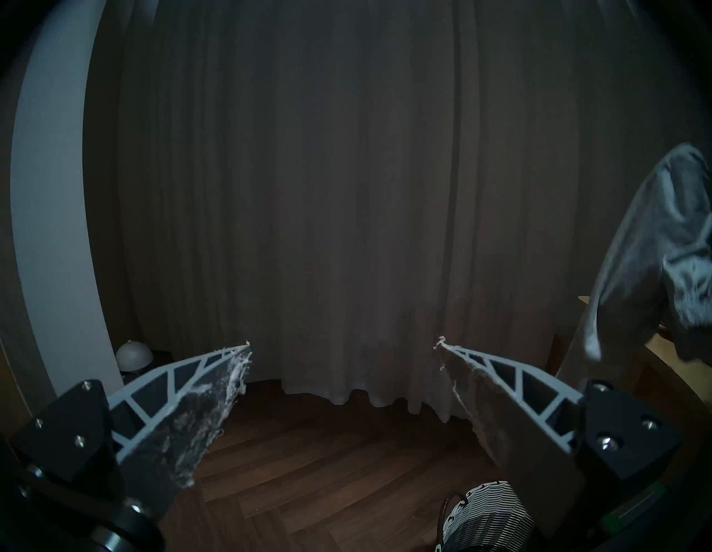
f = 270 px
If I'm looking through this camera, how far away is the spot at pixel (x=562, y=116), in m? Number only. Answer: 0.817
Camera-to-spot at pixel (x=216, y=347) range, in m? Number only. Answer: 1.378
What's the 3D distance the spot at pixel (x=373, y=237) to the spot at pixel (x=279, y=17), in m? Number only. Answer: 0.993
